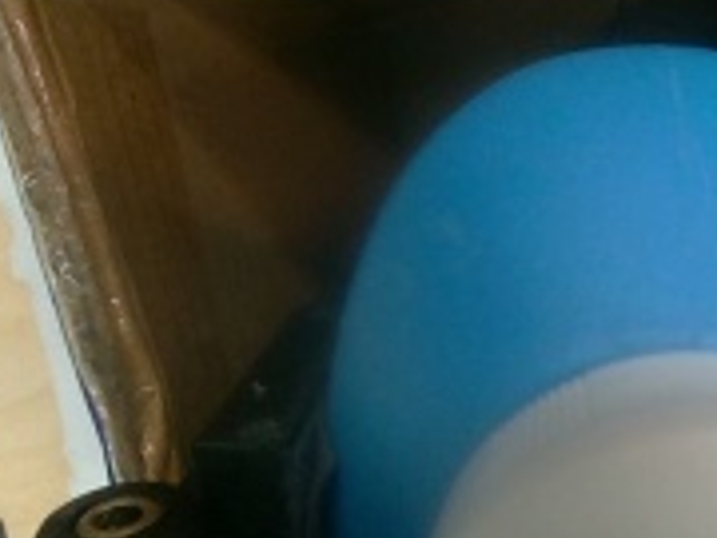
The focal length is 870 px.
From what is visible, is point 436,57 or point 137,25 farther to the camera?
point 436,57

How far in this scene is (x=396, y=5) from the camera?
0.741 ft

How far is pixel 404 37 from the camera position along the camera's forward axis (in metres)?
0.244

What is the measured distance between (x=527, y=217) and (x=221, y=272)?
0.144 feet

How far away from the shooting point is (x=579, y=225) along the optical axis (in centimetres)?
7.3

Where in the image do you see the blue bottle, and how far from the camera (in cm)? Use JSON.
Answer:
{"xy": [643, 233], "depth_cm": 7.1}

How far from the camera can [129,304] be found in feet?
0.343

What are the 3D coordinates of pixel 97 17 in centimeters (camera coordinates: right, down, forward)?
(-3.0, -2.9, 10.9)

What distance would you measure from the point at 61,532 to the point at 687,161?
0.060m

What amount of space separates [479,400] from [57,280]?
2.02 inches

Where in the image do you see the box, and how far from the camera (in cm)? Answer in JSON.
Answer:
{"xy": [205, 213], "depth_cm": 12.5}

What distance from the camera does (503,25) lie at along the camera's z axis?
237 millimetres

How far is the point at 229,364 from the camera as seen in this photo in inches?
3.87

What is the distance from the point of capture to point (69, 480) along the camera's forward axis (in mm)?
320

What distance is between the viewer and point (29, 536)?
0.331 meters

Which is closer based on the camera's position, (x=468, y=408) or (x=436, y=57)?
(x=468, y=408)

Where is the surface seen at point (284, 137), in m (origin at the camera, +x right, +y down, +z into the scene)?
(-0.012, -0.023, 0.159)

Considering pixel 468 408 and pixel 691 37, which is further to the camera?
pixel 691 37

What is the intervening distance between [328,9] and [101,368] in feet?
0.410
